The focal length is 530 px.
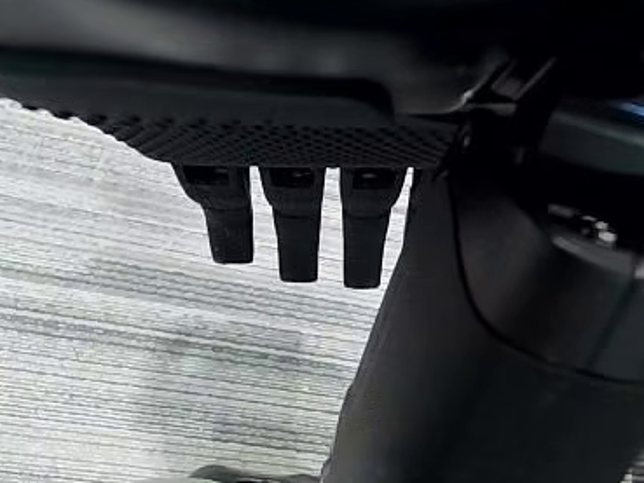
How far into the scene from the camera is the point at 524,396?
0.194ft

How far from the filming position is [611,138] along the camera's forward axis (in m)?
0.056

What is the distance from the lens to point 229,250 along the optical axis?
6.26 inches

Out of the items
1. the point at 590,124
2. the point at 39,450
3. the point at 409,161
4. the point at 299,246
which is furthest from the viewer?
the point at 39,450

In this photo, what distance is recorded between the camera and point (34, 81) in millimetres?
65

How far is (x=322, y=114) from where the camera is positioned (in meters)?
0.071

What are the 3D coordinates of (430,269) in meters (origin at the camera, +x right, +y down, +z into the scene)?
(0.014, 0.003, 0.066)

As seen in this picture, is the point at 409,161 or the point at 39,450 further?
the point at 39,450

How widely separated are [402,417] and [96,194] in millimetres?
523

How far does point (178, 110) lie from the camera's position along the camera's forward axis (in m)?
0.075

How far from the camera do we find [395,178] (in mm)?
101

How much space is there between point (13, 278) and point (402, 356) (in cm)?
53.3

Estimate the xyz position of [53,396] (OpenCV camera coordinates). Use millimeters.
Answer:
(-243, 142, 493)

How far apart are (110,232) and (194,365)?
0.153 metres

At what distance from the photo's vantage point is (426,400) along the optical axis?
6.7 centimetres

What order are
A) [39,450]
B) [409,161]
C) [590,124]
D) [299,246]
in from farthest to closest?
1. [39,450]
2. [299,246]
3. [409,161]
4. [590,124]

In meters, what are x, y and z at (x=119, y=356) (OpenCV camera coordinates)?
(-0.188, 0.108, 0.504)

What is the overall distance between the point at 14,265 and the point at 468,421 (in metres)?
0.544

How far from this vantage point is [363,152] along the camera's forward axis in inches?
3.21

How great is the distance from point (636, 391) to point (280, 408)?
1.564 feet

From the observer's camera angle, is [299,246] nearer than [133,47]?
No

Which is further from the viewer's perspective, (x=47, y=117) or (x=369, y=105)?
(x=47, y=117)

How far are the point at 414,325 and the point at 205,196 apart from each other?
78 millimetres
